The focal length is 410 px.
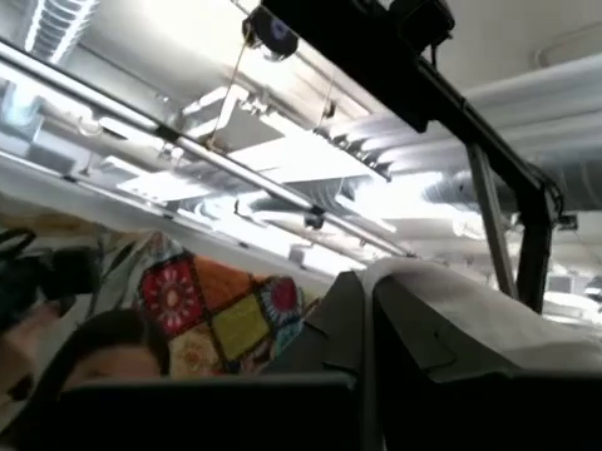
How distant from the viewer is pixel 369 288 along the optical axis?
3.60 inches

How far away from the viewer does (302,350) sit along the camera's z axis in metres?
0.065

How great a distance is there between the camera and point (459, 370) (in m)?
0.057

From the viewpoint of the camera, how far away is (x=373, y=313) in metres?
0.085

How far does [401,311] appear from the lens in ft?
0.255

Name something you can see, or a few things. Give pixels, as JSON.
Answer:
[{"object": "person", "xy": [102, 363]}]

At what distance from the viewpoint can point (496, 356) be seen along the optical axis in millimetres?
61

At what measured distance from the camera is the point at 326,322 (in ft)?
0.241

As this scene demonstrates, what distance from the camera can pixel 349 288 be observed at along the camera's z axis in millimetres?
91
